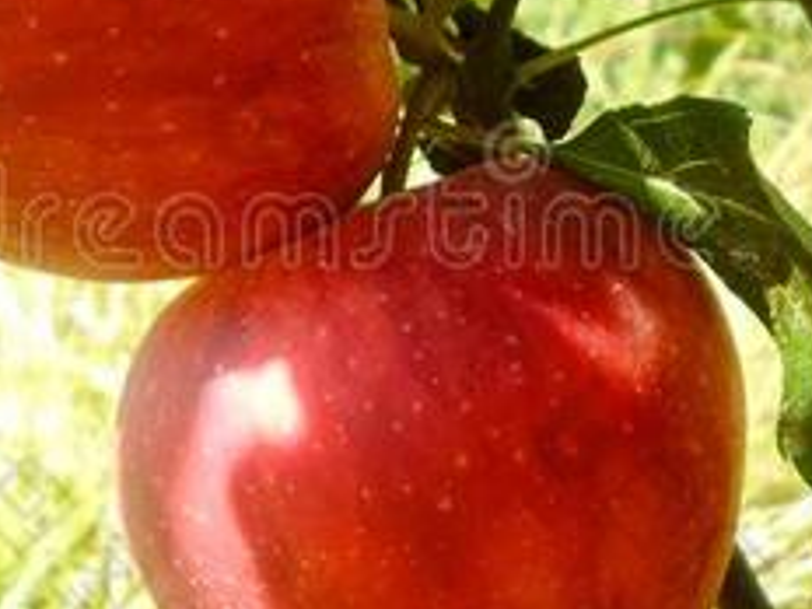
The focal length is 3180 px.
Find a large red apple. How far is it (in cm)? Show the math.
Location: (435, 470)
Endpoints: (155, 596), (729, 344)
Span in the image = √((729 − 155)² + (596 − 344)²) = 627 px
True span ≈ 7.6 cm
Distance from the camera = focal length × true span / span in the image = 3180 × 7.6 / 627 = 38.5 cm
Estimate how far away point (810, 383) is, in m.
0.351
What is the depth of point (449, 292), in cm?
38.3
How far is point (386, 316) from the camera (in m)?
0.384
